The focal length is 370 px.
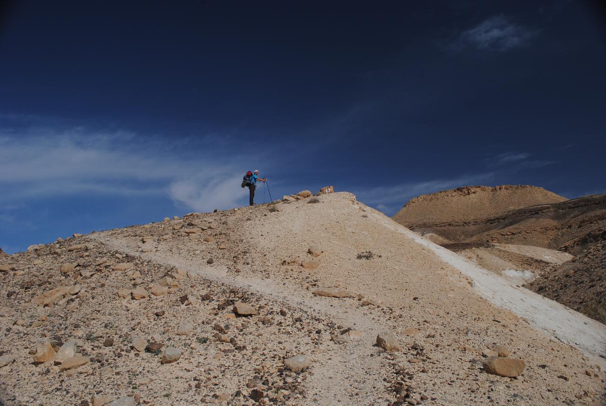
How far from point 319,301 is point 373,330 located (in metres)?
1.63

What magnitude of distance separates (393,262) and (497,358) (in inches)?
189

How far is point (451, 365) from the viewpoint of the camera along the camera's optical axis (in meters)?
6.34

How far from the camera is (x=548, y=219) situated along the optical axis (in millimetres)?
43500

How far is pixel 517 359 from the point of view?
624 cm

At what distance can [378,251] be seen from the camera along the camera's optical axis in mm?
11438

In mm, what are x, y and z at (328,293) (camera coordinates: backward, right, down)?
(-8953, 630, 2209)

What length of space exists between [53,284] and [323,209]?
8.83 metres

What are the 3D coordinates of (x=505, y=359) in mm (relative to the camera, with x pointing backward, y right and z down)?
(-6125, 3391, 2611)

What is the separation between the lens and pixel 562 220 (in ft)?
139

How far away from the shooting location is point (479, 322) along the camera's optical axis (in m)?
8.08

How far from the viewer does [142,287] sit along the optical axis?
9.22 metres

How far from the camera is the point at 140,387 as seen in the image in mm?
5828

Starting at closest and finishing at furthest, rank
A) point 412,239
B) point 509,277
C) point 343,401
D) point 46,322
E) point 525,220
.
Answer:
point 343,401, point 46,322, point 412,239, point 509,277, point 525,220

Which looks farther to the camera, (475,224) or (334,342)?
(475,224)

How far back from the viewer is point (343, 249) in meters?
11.4

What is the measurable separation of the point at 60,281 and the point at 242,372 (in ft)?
22.1

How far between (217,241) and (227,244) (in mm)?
520

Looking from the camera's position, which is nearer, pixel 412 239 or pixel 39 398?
pixel 39 398

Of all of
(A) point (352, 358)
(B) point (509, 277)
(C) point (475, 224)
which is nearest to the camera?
(A) point (352, 358)

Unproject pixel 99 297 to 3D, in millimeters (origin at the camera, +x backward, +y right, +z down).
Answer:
(-9008, -5010, 2327)

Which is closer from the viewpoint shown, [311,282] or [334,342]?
[334,342]

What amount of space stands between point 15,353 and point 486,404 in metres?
8.19
